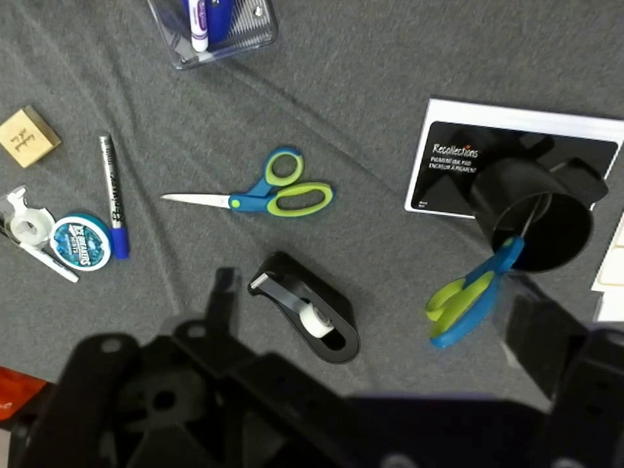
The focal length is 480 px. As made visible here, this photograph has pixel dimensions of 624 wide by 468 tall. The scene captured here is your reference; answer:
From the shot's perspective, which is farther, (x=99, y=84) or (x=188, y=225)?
(x=188, y=225)

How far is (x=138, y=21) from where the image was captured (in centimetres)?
47.6

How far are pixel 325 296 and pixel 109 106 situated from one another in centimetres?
32.9

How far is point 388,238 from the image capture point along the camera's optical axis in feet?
1.903

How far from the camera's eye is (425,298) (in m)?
0.620

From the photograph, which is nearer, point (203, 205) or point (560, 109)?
point (560, 109)

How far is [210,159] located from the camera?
54.0cm

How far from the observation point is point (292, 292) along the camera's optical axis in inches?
21.95

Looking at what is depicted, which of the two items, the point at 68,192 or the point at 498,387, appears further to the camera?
the point at 498,387

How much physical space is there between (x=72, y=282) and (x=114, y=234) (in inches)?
4.56

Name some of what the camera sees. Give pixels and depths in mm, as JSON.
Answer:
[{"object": "black mug", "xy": [518, 201], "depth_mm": 420}, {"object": "blue marker", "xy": [114, 194], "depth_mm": 558}]

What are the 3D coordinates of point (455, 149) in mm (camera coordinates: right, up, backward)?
(150, 89, -509)

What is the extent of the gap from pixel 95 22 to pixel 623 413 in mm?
540

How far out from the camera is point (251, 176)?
1.795 ft

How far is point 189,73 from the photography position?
0.496 m

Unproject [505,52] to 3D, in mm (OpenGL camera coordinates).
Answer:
(186, 175, -475)

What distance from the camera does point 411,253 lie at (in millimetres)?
588

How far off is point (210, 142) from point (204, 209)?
0.086 metres
